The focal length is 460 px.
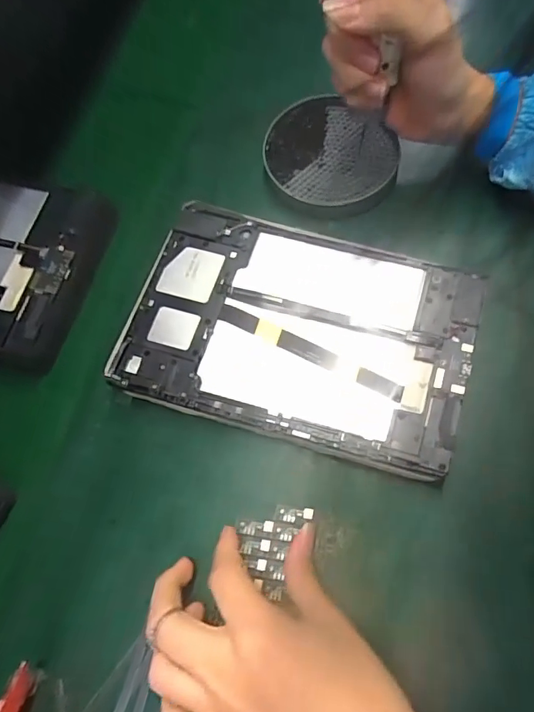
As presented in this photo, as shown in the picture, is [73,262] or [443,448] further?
[73,262]

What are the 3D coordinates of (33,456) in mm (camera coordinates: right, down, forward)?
(-161, 71, 355)

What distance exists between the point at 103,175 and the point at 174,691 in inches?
17.76

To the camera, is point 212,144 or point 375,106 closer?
point 375,106

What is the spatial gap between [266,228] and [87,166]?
25.7 centimetres

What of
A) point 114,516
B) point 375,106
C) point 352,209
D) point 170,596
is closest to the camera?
point 170,596

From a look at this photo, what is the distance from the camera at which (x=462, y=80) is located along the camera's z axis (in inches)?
11.65

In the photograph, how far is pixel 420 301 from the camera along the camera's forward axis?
0.32 metres

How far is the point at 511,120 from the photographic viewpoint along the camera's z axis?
0.32 meters

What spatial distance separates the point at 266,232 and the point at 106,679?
1.042 feet

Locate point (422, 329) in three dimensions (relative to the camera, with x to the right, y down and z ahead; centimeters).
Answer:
(11.0, -1.9, 30.9)

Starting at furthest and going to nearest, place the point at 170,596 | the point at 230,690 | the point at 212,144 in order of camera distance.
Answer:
1. the point at 212,144
2. the point at 170,596
3. the point at 230,690

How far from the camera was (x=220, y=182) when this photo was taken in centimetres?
46.6

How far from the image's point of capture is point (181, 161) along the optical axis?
0.46m

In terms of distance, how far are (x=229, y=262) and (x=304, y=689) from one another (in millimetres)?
274

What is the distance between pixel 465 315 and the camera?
30.5 centimetres

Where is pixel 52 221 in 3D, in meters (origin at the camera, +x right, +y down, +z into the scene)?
(-0.167, -0.109, 0.406)

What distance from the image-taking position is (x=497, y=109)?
1.032 feet

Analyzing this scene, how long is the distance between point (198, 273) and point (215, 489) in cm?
15.9

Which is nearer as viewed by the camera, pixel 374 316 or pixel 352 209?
pixel 374 316

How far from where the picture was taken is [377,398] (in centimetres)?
30.4

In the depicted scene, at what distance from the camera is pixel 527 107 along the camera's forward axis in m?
0.29
